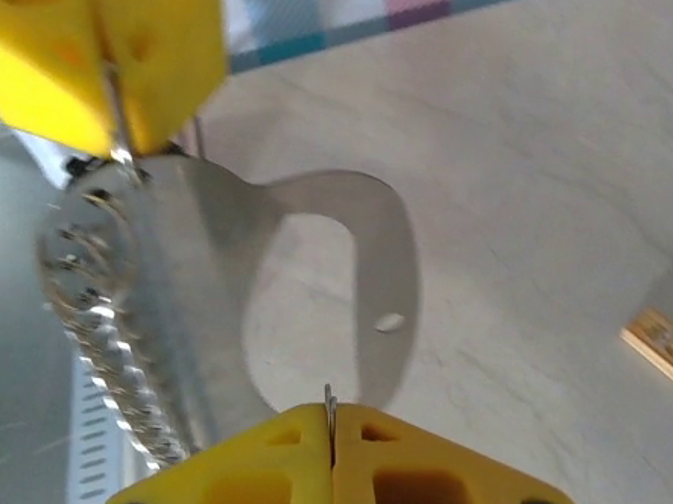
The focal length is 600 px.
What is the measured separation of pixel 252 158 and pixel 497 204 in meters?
0.251

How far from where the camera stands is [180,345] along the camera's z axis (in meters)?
0.120

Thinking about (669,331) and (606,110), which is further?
(606,110)

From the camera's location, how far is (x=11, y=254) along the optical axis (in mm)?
580

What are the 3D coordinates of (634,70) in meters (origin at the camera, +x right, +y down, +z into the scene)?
(0.314, -0.192, 0.623)

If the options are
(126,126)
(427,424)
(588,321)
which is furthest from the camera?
(588,321)

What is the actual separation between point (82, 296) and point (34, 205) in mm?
570

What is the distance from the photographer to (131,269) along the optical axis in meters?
0.113

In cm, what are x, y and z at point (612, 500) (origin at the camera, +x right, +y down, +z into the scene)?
(17.6, 15.7, 39.1)

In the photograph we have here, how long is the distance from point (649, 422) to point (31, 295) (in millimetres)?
518

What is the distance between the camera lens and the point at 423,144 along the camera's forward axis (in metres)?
0.598

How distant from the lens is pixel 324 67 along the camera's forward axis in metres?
0.694

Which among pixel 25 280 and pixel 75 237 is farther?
pixel 25 280

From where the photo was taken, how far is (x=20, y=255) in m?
0.577

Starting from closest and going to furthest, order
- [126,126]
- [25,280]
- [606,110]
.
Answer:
[126,126], [25,280], [606,110]

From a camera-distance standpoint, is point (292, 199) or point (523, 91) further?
point (523, 91)

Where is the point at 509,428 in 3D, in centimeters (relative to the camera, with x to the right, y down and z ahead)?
(12.0, 12.2, 42.4)

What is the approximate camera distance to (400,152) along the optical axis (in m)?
0.595

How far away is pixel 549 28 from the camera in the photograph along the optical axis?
684 mm

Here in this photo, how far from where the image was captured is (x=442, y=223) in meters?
0.536

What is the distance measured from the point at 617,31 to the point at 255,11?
0.423 meters

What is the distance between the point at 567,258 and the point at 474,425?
165mm
